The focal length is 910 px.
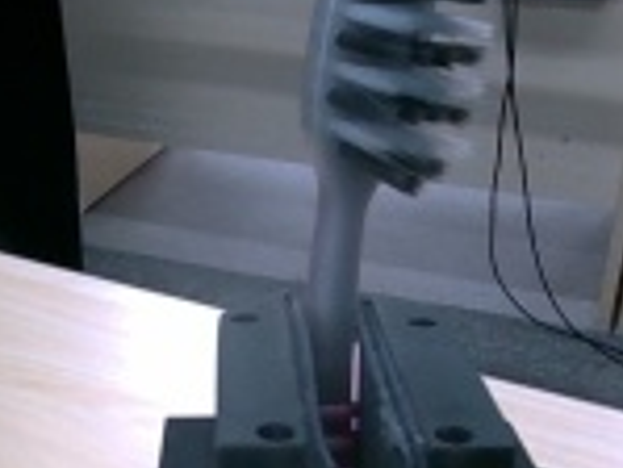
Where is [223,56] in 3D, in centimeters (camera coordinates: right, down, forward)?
(-17.2, -33.7, 177.1)

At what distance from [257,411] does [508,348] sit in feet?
5.577

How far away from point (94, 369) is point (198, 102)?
1.355 m

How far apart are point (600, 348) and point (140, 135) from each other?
40.26 inches

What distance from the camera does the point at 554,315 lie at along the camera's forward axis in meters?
1.799

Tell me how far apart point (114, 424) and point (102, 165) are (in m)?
1.799

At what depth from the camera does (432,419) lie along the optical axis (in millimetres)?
81

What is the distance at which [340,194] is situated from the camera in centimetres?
9.8

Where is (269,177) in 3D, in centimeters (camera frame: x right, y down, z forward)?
(-10.7, -13.5, 225.5)

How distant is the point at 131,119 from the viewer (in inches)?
75.96

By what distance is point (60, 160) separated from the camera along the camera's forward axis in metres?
1.497

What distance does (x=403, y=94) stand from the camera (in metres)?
0.092

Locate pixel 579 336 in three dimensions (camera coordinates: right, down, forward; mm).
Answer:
(507, 199, 1763)

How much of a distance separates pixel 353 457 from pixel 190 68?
1.766m

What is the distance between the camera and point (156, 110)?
1895mm

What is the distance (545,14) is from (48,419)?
1.231 metres

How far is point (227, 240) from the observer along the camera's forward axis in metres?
2.027

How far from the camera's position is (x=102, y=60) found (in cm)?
188.7
